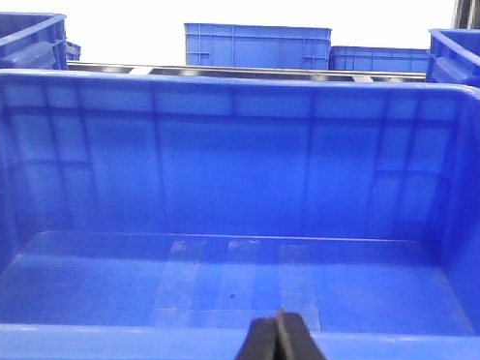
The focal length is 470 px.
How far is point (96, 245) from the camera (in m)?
0.44
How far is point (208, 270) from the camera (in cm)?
41.6
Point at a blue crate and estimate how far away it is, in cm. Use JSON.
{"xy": [214, 44], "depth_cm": 113.1}
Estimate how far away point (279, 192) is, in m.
0.44
